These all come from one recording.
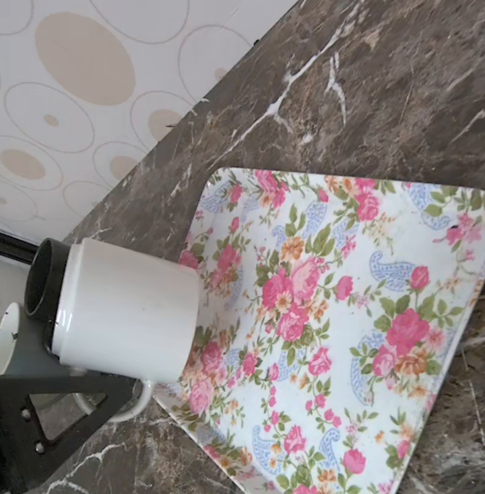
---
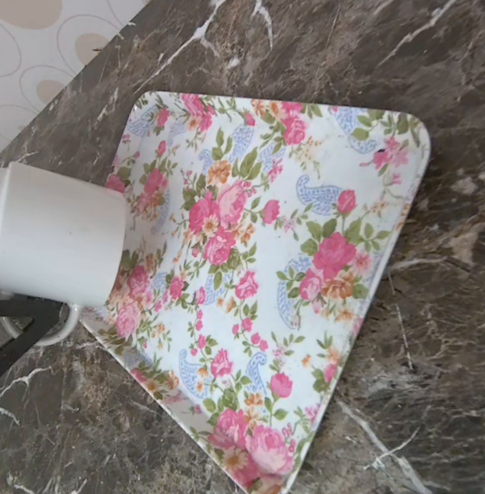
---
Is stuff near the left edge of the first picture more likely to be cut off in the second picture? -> Yes.
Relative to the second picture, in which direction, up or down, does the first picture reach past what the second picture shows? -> Up.
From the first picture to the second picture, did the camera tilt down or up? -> Down.
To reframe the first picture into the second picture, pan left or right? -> Right.
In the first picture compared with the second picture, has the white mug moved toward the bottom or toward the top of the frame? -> Toward the bottom.
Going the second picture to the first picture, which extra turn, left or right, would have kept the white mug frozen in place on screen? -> Right.
